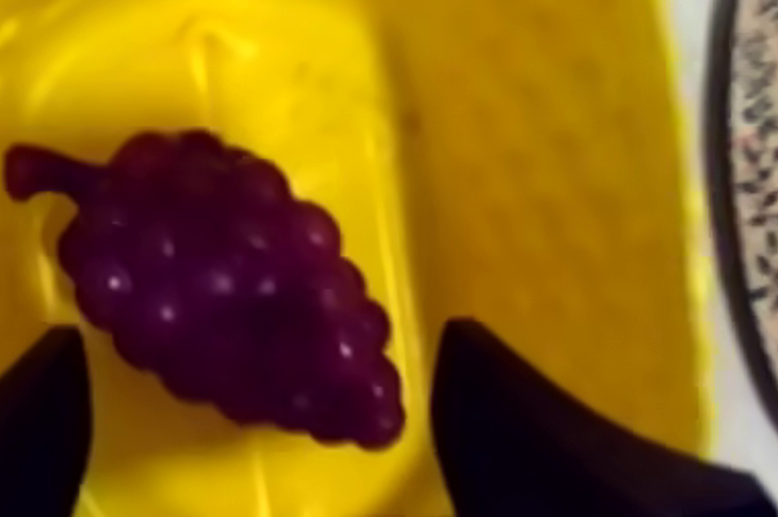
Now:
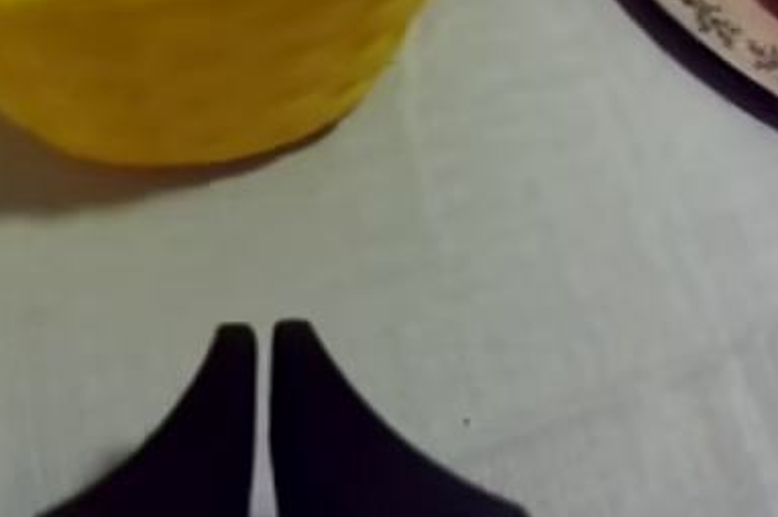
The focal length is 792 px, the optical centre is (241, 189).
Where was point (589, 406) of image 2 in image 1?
out of view
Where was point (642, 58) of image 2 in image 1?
[738, 424]
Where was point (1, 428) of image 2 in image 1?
out of view
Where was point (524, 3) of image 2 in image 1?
hidden
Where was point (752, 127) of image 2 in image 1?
out of view
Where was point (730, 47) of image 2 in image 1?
out of view
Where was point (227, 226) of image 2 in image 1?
out of view
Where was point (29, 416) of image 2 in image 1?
out of view
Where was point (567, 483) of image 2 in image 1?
out of view
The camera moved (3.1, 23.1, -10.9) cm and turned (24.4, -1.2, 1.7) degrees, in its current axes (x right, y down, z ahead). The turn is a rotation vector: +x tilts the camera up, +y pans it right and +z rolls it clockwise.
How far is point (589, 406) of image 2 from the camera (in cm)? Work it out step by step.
Match in image 1: out of view, so can't triangulate
Depth ≈ 23.0 cm
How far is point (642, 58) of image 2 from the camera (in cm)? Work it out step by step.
Match in image 1: (738, 424)
Lens distortion: too large to triangulate
Depth ≈ 29.3 cm
